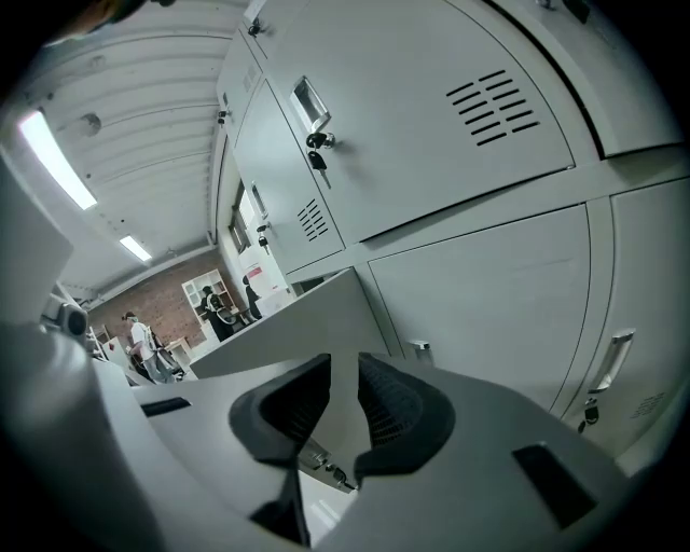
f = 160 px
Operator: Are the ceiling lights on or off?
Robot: The ceiling lights are on.
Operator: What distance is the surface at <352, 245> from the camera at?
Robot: About 24.7 cm from the camera.
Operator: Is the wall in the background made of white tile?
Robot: No, the wall in the background is brown and looks like brick.
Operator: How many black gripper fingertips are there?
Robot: Two
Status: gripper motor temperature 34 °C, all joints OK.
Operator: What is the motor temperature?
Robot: The gripper motor temperature is 34 °C.
